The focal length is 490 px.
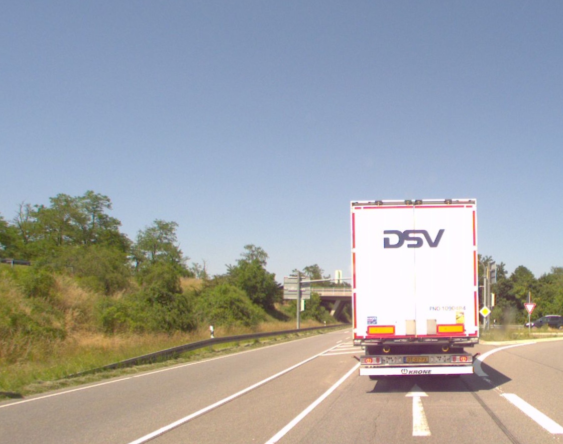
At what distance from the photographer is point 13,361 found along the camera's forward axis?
18859 millimetres

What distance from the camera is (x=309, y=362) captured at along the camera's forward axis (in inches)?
667

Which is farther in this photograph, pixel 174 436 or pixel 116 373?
pixel 116 373

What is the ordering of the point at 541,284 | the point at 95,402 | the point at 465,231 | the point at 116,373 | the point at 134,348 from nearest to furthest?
1. the point at 465,231
2. the point at 95,402
3. the point at 116,373
4. the point at 134,348
5. the point at 541,284

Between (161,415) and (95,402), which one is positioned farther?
(95,402)

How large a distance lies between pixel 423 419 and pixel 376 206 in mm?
4673

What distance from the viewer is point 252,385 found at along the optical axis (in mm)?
11609

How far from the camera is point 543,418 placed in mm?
6154

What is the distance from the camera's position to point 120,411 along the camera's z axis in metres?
9.04

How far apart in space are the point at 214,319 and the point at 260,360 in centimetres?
2040

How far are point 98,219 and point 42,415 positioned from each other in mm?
68789

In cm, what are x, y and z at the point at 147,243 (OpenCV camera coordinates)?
(-2041, 397, 8802)

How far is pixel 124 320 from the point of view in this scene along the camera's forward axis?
28.2 m

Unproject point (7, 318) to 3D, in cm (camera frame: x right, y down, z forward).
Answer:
(-975, 374, 2091)

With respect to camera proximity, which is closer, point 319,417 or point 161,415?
point 319,417

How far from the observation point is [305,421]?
6.98 metres

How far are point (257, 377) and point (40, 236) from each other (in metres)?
66.0

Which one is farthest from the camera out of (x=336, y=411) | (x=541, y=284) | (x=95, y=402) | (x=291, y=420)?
(x=541, y=284)

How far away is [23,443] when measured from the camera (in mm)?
6941

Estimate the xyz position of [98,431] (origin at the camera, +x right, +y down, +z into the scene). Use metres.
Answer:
(-2.51, 2.96, 7.36)

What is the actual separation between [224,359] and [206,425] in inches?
533

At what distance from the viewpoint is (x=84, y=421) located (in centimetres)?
826

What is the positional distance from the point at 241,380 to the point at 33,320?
12178mm
